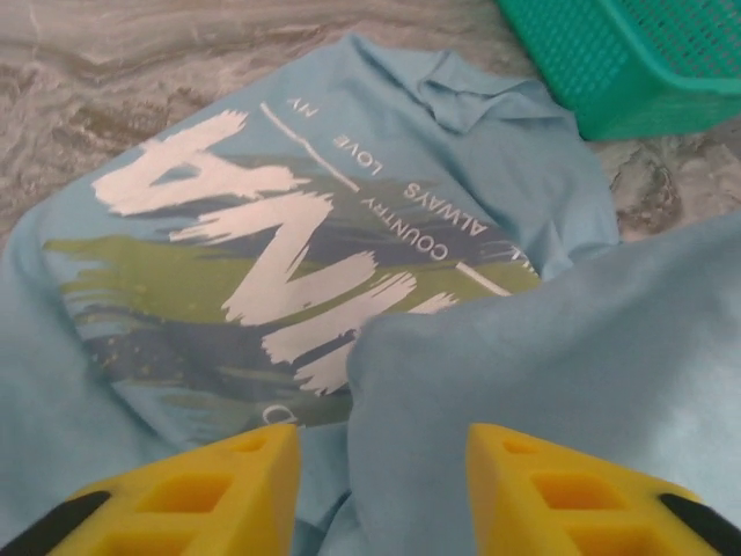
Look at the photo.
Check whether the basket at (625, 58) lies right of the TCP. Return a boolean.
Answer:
True
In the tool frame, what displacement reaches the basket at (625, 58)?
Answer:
Right by 20.1 centimetres / up by 7.6 centimetres / forward by 34.6 centimetres
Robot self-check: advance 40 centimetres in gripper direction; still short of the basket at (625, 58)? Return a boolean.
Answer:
False
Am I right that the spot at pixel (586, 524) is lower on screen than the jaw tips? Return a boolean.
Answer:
True
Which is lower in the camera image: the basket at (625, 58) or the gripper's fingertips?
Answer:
The gripper's fingertips
